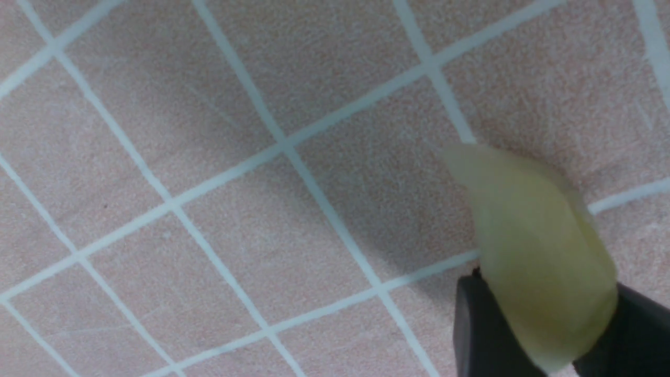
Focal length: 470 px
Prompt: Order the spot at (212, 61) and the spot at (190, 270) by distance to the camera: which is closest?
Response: The spot at (212, 61).

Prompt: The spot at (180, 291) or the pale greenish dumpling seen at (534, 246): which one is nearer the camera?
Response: The pale greenish dumpling seen at (534, 246).

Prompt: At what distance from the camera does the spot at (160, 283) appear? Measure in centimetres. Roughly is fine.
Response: Approx. 15 cm.

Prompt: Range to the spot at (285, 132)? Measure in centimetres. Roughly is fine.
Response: Approx. 12 cm.

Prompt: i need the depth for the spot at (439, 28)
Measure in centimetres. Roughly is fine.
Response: Approx. 10 cm.

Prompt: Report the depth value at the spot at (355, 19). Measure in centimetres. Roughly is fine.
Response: Approx. 11 cm.

